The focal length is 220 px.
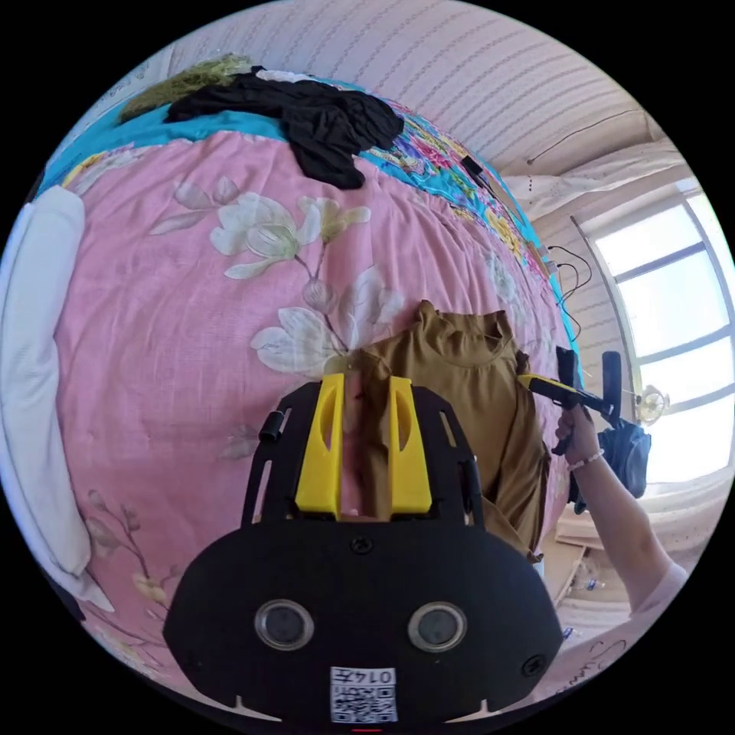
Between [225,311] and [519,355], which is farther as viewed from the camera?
[519,355]

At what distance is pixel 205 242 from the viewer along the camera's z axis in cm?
13.6

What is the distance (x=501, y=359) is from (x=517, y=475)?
0.628ft

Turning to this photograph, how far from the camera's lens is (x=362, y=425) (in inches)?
7.26

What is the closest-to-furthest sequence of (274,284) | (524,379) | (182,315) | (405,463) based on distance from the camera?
(405,463) → (182,315) → (274,284) → (524,379)

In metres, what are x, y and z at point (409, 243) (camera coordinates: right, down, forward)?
(0.054, -0.174, 0.252)

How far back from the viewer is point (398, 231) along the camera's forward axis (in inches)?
9.65

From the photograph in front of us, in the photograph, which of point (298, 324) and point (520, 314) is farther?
point (520, 314)

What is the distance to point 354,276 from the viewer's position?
0.682 feet

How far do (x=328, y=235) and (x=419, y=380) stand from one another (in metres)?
0.185

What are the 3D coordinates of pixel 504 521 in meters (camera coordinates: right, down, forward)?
(0.201, 0.216, 0.240)

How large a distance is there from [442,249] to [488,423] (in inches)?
10.32

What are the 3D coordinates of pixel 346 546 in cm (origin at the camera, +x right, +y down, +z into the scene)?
(-0.6, 4.4, 4.5)

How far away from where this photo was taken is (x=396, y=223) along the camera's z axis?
24.7cm

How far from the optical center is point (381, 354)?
205 mm

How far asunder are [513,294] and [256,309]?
0.476 m

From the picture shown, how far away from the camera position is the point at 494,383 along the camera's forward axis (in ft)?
0.960

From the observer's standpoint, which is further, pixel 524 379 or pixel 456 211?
pixel 456 211

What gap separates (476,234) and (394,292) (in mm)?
326

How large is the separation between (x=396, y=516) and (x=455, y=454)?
33mm

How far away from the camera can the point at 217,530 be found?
0.111 m

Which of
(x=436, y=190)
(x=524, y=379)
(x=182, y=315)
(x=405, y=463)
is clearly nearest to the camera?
(x=405, y=463)

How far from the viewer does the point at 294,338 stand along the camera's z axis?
173 mm
